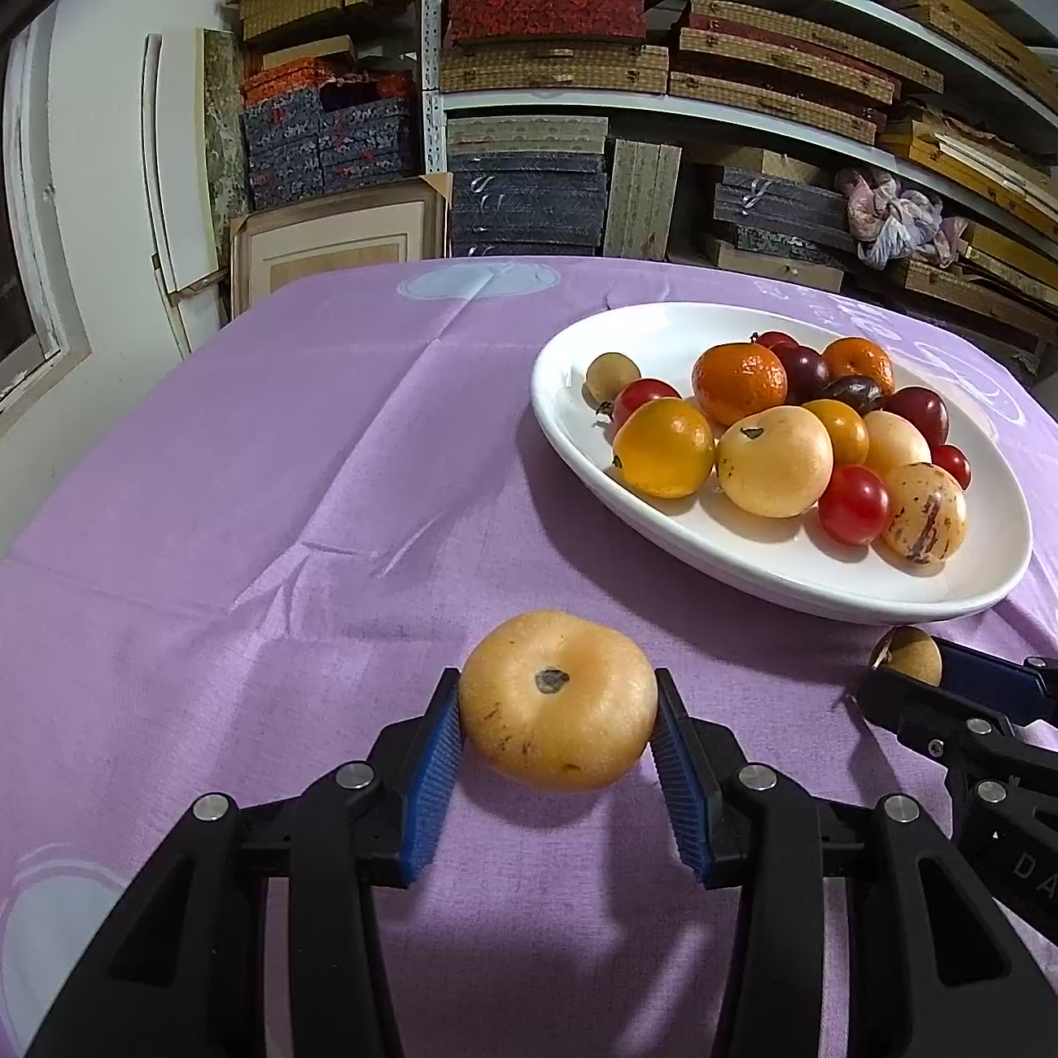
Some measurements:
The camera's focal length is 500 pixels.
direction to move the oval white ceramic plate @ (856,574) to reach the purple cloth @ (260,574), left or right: left
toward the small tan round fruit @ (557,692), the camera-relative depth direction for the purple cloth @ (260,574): closer
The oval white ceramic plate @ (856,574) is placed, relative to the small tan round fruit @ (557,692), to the right in this shot.
